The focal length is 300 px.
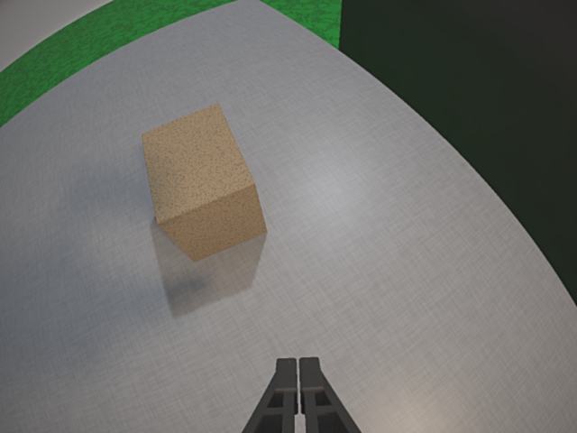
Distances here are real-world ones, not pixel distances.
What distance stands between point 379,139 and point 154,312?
0.28 m

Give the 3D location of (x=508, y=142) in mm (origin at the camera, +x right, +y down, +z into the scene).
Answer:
(414, -139, 450)

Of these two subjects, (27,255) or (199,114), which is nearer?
(199,114)

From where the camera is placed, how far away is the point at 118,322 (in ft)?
0.74

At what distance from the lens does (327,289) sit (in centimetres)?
23.7

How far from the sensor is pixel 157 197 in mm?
192

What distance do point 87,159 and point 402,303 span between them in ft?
1.27

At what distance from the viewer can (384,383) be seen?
198 mm

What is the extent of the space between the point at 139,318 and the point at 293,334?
0.13 meters

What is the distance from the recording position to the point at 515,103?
15.47 inches

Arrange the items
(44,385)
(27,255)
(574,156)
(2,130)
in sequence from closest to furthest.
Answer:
(44,385) < (27,255) < (574,156) < (2,130)

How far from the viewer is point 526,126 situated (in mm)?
393

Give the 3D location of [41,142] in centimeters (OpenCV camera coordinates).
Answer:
(-38.6, -11.6, 34.7)

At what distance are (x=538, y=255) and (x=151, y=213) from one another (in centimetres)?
40.0

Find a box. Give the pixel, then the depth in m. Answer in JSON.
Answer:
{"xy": [201, 184], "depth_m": 0.194}

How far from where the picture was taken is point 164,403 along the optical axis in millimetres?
195

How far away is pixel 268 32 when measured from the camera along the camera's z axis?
1.386 ft

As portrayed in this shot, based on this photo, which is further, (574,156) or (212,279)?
(574,156)
